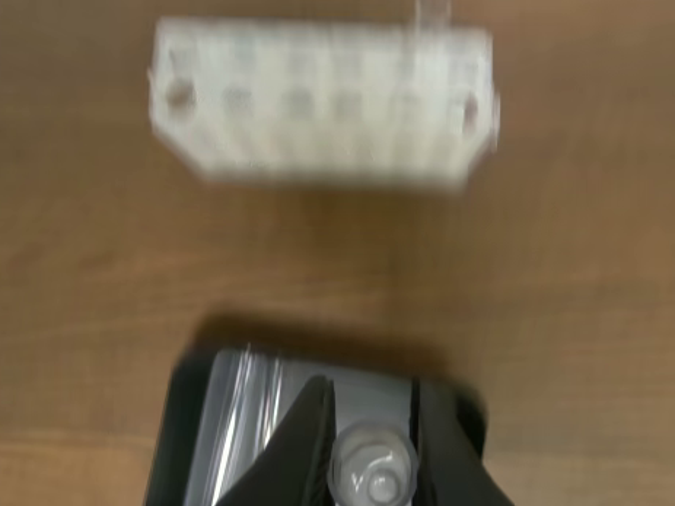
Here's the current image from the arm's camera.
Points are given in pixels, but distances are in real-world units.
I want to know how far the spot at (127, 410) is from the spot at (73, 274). 3.9 inches
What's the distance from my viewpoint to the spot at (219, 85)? 10.2 inches
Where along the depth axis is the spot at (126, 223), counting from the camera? 13.4 inches
